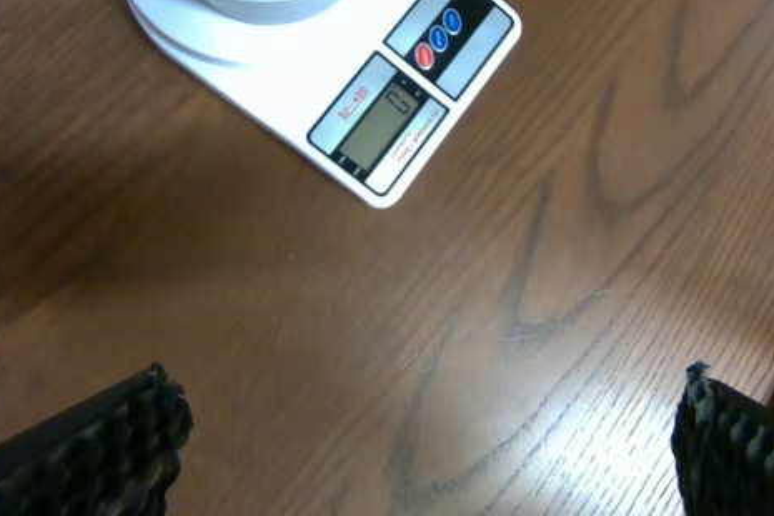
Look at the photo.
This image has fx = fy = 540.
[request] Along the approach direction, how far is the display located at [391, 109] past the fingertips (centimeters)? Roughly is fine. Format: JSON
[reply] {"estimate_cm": 24}
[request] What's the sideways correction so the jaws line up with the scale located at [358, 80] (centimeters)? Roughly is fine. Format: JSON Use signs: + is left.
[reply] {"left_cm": 4}
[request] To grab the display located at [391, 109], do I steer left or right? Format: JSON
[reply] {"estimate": "left"}
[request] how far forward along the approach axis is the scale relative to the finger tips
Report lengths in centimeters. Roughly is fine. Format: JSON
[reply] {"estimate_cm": 24}
